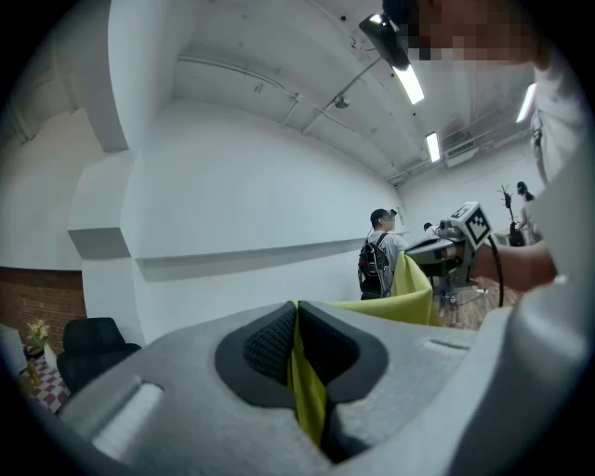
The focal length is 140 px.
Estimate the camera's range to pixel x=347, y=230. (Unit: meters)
1.732
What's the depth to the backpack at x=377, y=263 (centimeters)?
110.5
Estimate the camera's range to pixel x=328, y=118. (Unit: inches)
61.8
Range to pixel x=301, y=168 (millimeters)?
1512
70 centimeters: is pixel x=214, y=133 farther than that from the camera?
Yes.
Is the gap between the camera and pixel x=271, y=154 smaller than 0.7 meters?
No.
